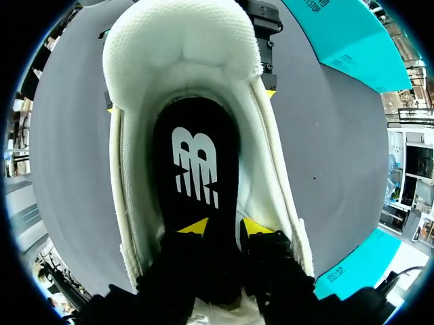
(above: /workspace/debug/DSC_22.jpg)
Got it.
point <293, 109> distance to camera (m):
0.14
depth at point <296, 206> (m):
0.16
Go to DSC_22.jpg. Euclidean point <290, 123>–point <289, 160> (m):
0.04
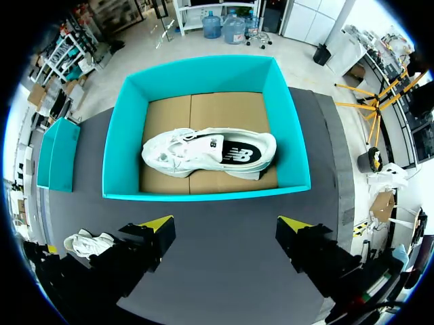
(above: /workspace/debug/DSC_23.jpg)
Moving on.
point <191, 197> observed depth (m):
0.19
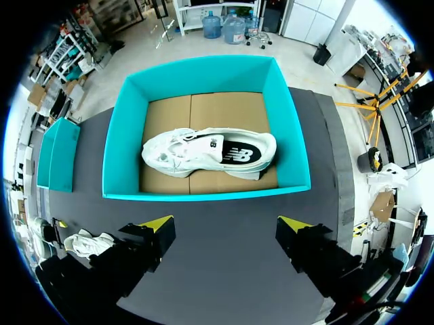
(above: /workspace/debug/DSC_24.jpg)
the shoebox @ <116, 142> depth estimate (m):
0.24
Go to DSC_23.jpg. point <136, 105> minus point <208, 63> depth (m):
0.04
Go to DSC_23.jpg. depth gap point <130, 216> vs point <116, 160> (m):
0.08
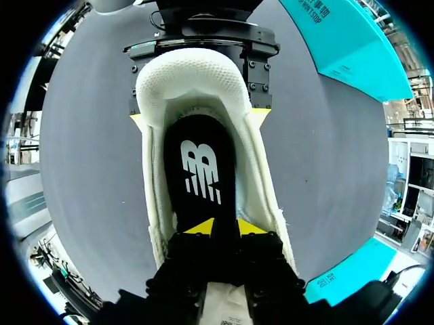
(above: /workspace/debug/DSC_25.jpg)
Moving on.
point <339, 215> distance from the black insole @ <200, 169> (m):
0.26
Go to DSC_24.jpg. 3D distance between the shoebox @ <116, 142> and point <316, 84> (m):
2.02
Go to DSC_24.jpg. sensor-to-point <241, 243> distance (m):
0.31
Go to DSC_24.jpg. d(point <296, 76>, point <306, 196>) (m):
1.69
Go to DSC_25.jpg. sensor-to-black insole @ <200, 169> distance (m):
0.12
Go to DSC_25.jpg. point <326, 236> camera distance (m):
0.19
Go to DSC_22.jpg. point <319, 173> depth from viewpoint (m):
0.16
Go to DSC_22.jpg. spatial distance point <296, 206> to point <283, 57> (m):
0.19
